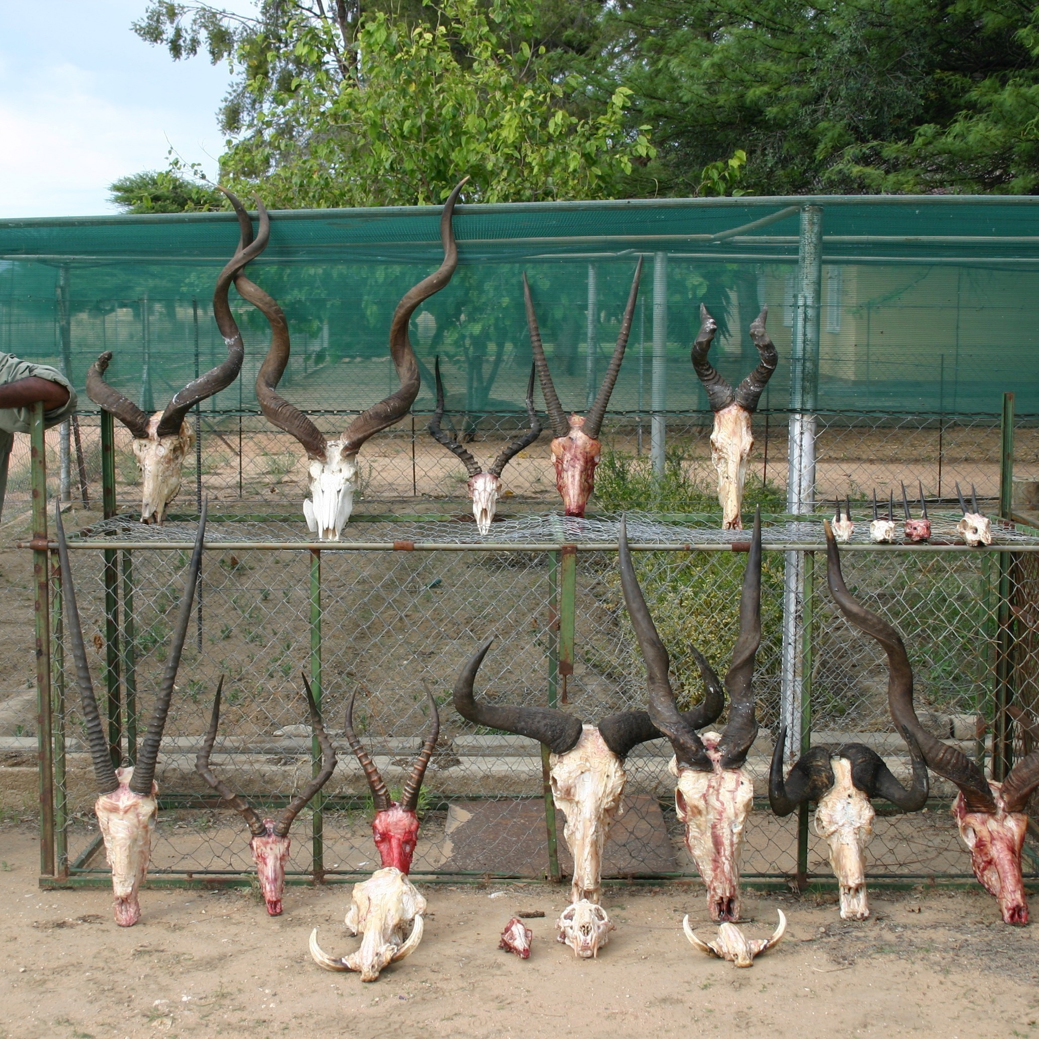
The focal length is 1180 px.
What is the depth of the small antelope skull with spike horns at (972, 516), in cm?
447.7
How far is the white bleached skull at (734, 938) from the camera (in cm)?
398.4
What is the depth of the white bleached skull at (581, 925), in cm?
406.6
